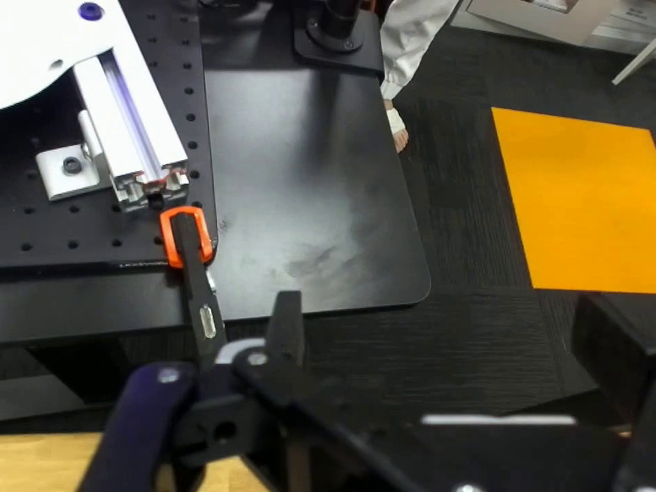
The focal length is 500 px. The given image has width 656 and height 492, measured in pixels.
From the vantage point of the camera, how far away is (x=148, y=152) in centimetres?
31.1

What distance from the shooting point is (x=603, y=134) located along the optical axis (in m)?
1.55

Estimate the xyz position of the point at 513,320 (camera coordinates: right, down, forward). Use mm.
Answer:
(444, 179, 1181)

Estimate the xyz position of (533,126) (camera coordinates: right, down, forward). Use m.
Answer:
(0.616, -0.360, 1.484)

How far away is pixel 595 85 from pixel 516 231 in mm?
723

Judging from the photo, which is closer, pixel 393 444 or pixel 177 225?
pixel 393 444

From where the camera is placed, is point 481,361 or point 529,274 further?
point 529,274

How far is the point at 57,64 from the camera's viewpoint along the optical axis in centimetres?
31.7

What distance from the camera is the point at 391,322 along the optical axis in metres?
1.11

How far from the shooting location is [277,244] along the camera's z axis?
362 mm

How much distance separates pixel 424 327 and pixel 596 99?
106.2cm

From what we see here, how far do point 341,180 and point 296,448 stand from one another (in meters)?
0.32

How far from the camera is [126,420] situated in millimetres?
95

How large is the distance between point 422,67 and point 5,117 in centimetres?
131.0

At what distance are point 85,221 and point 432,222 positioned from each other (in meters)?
1.02

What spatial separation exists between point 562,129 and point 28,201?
1528 millimetres

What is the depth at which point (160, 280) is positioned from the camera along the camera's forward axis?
331 millimetres

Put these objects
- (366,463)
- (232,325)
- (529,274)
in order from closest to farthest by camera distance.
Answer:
(366,463) < (232,325) < (529,274)

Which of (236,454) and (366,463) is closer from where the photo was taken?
(366,463)

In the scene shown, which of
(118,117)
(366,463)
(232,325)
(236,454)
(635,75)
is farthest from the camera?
(635,75)

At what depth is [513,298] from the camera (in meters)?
1.21

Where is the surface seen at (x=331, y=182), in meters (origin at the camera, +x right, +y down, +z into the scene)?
(0.003, -0.050, 0.395)

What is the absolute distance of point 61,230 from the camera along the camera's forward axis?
1.046 ft
